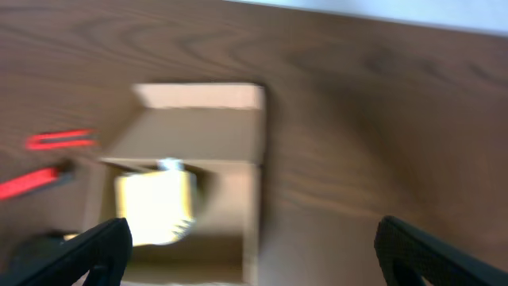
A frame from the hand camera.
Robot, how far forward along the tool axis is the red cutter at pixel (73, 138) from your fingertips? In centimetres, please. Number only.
31.0
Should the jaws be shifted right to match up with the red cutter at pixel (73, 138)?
No
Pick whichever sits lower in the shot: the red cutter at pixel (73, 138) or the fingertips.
The fingertips
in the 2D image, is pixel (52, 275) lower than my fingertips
Yes
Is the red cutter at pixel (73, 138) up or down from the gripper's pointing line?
down
